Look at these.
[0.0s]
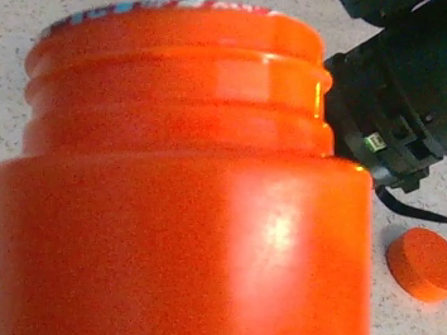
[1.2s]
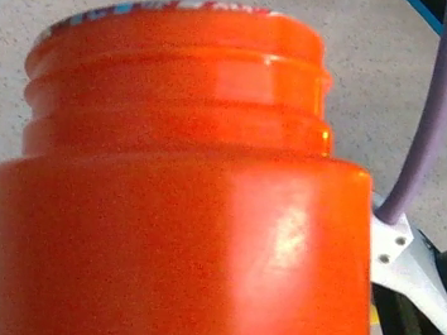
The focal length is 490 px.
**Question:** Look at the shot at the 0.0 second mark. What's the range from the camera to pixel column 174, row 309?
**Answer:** Approx. 0.047 m

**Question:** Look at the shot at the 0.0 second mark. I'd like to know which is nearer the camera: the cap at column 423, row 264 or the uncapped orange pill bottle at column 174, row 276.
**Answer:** The uncapped orange pill bottle

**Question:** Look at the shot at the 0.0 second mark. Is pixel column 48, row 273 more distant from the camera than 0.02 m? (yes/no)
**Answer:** Yes

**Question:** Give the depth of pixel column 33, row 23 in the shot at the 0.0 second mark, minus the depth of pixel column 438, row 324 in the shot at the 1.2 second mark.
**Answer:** 0.167 m

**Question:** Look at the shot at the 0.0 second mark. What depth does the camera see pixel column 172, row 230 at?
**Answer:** Approx. 0.047 m

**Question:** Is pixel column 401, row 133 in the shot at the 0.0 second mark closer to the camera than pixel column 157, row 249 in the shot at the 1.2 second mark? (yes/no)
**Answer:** No

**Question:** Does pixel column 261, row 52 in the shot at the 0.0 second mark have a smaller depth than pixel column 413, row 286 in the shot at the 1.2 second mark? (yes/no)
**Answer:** Yes

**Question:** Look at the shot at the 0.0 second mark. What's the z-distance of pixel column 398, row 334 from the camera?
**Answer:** Approx. 0.319 m

